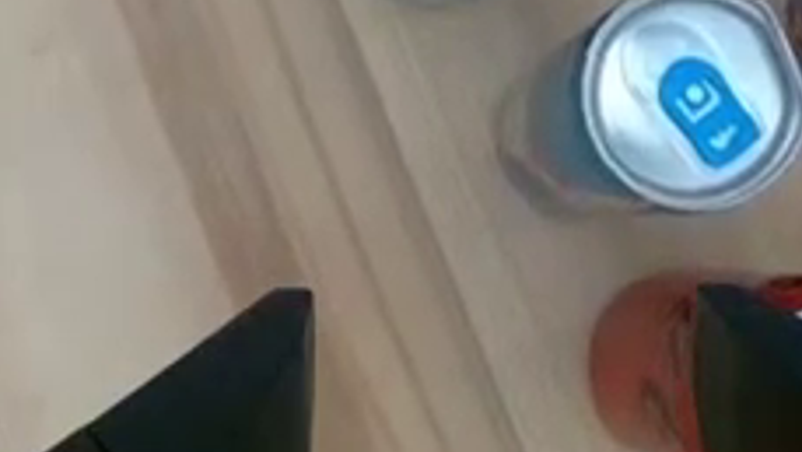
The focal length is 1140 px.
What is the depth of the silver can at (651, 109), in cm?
25.8
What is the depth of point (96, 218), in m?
0.41
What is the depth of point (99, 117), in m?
0.42
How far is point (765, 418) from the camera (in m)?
0.09
